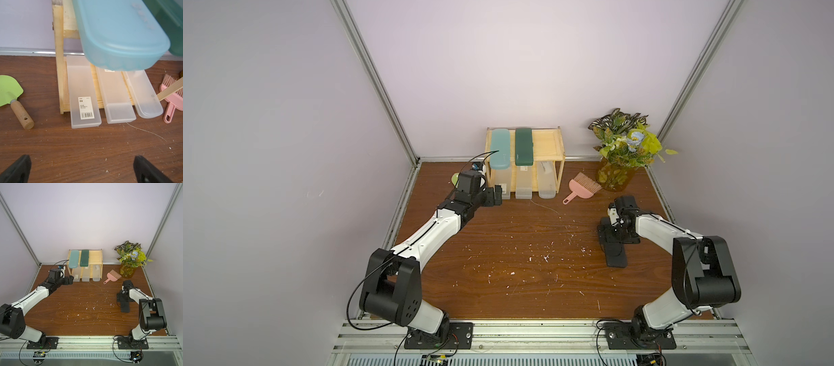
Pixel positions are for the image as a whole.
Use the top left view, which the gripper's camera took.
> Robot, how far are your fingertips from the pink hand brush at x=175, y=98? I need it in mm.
The pink hand brush at x=175, y=98 is 440 mm away.
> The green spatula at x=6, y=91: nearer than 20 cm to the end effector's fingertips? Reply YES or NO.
NO
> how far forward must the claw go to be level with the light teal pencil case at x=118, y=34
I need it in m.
0.027 m in the pointing direction.
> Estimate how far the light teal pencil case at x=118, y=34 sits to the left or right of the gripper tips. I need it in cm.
2.7 cm right, roughly.
